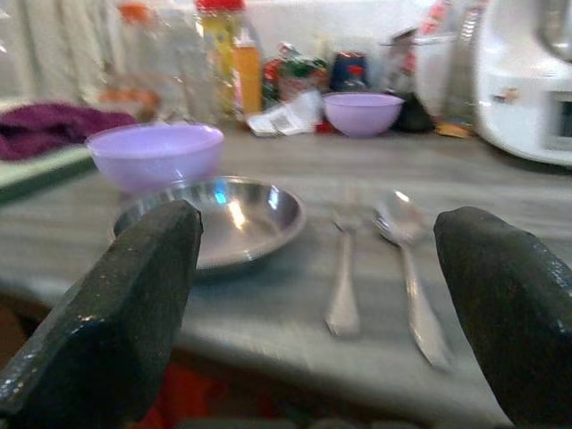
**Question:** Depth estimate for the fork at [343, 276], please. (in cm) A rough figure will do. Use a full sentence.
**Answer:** In this image, the depth of the fork at [343, 276] is roughly 27 centimeters.

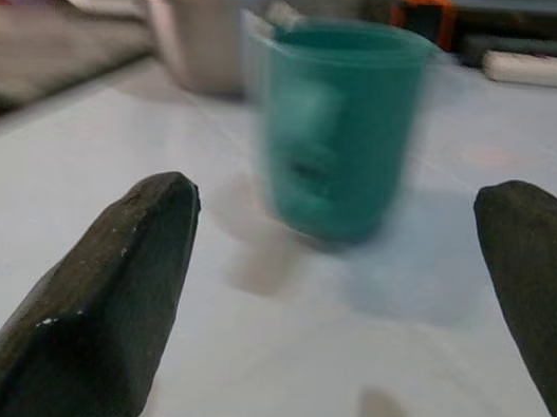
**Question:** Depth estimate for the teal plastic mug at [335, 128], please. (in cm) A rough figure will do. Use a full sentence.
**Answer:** In this image, the depth of the teal plastic mug at [335, 128] is roughly 17 centimeters.

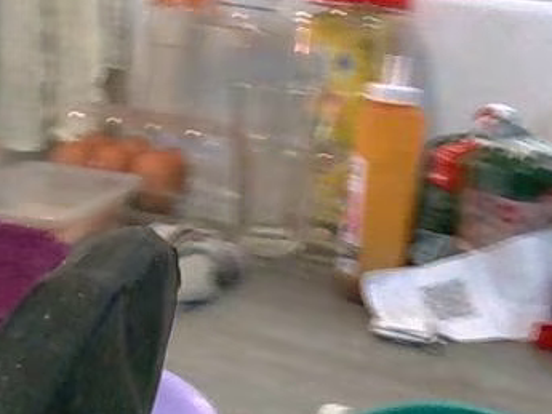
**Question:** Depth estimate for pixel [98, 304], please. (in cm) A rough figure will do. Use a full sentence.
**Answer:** In this image, the depth of pixel [98, 304] is roughly 7 centimeters.

